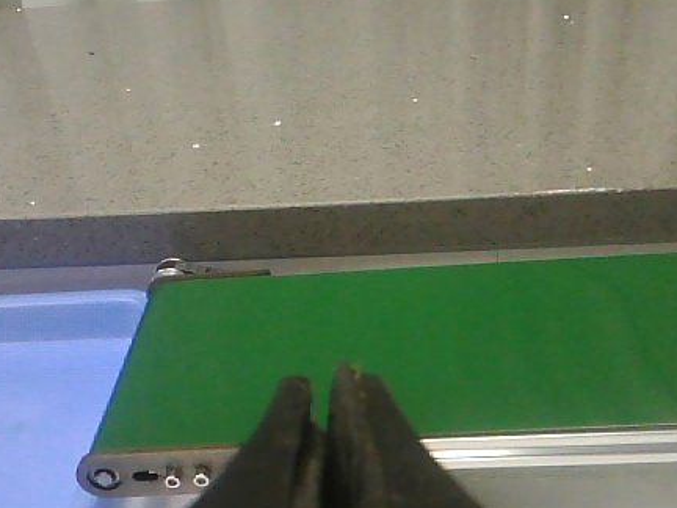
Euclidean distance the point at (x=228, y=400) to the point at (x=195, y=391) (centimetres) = 2
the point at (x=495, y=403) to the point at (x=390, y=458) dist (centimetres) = 30
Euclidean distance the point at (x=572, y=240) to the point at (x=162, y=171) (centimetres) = 31
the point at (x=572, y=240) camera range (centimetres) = 53
